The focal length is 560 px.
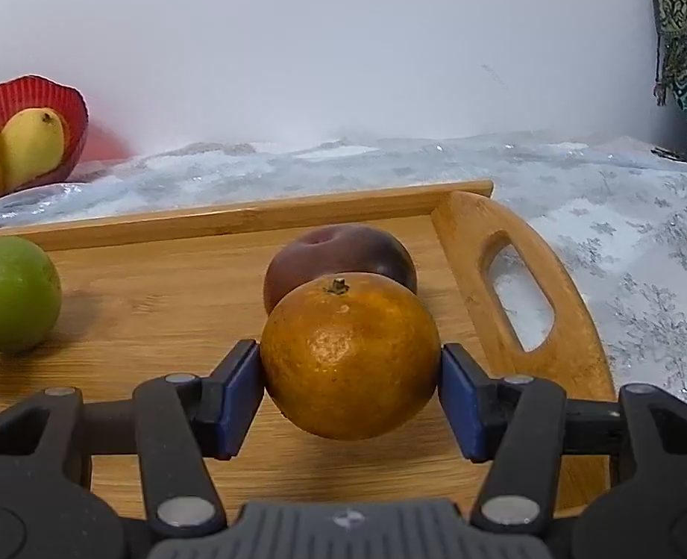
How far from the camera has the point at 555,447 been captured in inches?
2.92

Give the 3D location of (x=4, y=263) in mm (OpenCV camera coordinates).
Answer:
(-163, -4, 232)

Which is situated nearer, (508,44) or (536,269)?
(536,269)

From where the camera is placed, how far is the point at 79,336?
26.7 centimetres

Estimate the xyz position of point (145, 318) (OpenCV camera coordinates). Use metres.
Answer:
(-0.104, 0.022, 0.279)

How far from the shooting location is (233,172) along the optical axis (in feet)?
1.69

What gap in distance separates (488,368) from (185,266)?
189mm

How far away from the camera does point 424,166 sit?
1.569ft

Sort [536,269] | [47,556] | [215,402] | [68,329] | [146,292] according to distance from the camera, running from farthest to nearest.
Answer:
[146,292] → [68,329] → [536,269] → [215,402] → [47,556]

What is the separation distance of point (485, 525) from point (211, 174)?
1.632 ft

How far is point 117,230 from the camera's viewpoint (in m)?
0.35

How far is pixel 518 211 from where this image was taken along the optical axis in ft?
1.23

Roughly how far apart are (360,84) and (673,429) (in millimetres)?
623

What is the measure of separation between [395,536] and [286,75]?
2.131 feet

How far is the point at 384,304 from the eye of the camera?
0.447 ft

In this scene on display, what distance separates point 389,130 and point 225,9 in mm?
253

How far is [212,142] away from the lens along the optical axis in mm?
682

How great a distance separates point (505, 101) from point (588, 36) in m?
0.14

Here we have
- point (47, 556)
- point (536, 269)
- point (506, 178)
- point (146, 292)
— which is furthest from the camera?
point (506, 178)

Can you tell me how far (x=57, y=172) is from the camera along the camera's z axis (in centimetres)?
52.0

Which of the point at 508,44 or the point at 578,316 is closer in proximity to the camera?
the point at 578,316

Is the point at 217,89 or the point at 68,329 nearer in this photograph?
the point at 68,329

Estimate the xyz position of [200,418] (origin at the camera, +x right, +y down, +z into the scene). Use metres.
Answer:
(-0.027, 0.026, 0.100)
